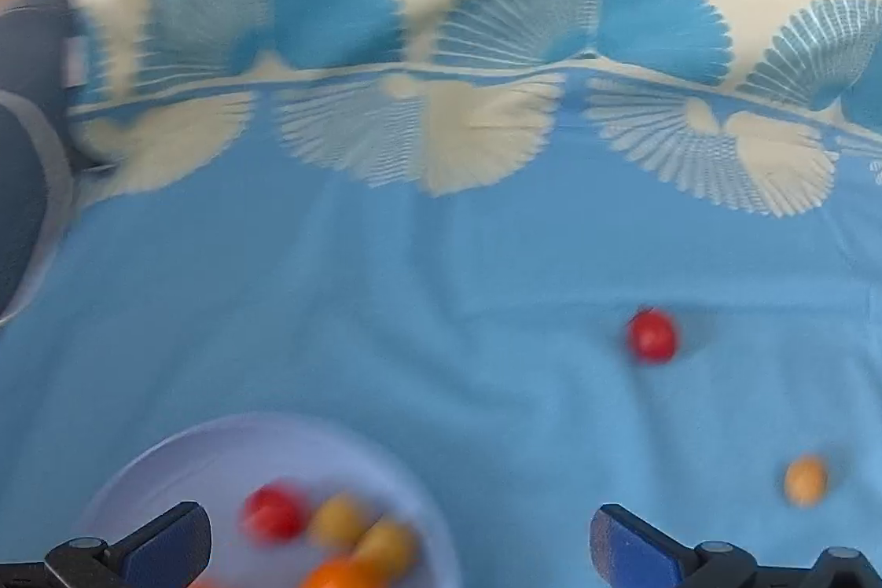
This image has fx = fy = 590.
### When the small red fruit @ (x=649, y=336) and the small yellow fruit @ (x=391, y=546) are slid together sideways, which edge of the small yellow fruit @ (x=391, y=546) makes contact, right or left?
Right.

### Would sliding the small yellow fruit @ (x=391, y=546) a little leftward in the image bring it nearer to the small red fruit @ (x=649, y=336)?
No.

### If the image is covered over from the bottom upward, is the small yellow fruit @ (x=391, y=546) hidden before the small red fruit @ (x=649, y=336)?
Yes.

